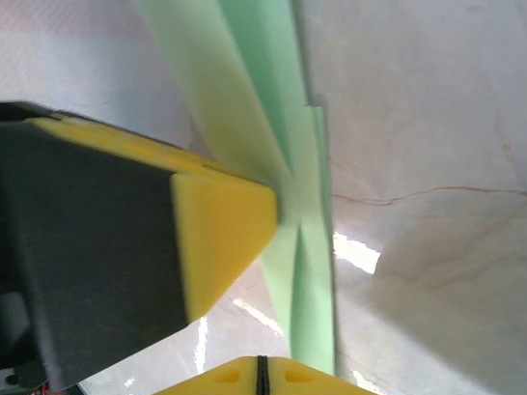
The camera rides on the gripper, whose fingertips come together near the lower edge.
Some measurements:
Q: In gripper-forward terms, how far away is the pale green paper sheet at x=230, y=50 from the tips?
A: It's 5.2 cm.
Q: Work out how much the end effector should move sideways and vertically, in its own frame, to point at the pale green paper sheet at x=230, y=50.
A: It's 0.9 cm to the left and 7.2 cm up in the gripper's frame.
